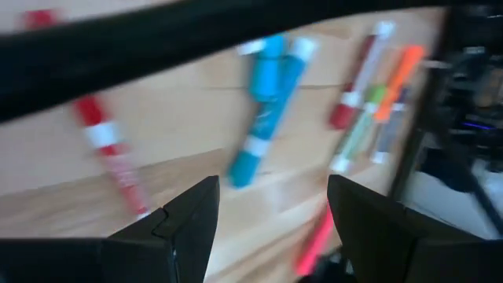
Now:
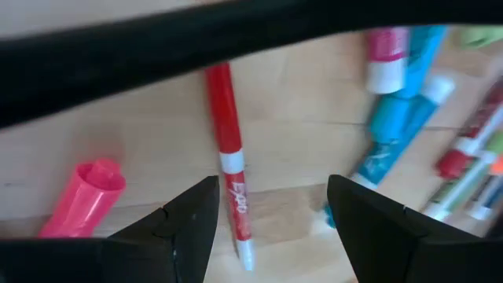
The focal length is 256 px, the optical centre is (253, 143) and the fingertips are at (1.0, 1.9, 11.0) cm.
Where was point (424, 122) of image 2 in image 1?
[296, 78]
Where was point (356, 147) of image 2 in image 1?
[243, 110]
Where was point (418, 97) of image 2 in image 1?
[286, 56]
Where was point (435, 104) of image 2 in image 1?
[303, 62]
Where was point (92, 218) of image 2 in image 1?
out of view
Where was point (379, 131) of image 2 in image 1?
[258, 91]
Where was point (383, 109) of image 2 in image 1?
[257, 71]
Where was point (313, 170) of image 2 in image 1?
[205, 138]
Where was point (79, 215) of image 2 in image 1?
out of view
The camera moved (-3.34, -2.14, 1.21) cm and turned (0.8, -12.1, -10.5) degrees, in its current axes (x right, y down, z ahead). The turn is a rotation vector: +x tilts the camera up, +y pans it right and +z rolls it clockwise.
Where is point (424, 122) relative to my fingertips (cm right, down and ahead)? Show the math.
In image 1: (296, 78)
Lens distortion: small
Without the rotation = (296, 78) rotated by (-0.8, 12.1, 10.5) degrees = (366, 92)
Disparity in x = 366 − 424 = -58 px
Pixels from centre = 366 − 253 = 113 px
Depth = (focal length × move right − pixels from centre × move ahead) / disparity = (256 × (-3.34) − 113 × 1.21) / (-58) = (-855.04 − 136.73) / (-58) = -991.77 / (-58) = 17.1 cm
Right of the camera ≈ 11.6 cm
Down from the camera ≈ -1.5 cm
Offset = (right, down, depth) − fingertips = (11.6, -1.5, 17.1) − (1.0, 1.9, 11.0) = (10.6, -3.4, 6.1) cm
Between the fingers? no
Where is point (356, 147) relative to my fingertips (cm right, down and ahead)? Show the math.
In image 1: (243, 110)
Lens distortion: small
Without the rotation = (243, 110) rotated by (-0.8, 12.1, 10.5) degrees = (303, 117)
Disparity in x = 303 − 356 = -53 px
Pixels from centre = 303 − 253 = 50 px
Depth = (focal length × move right − pixels from centre × move ahead) / disparity = (256 × (-3.34) − 50 × 1.21) / (-53) = (-855.04 − 60.5) / (-53) = -915.54 / (-53) = 17.3 cm
Right of the camera = (x − centre x) × depth / focal length = (356 − 253) × 17.3 / 256 = 7.0 cm
Down from the camera = (y − centre y) × depth / focal length = (147 − 143) × 17.3 / 256 = 0.3 cm
Offset = (right, down, depth) − fingertips = (7.0, 0.3, 17.3) − (1.0, 1.9, 11.0) = (6.0, -1.6, 6.3) cm
Between the fingers? no
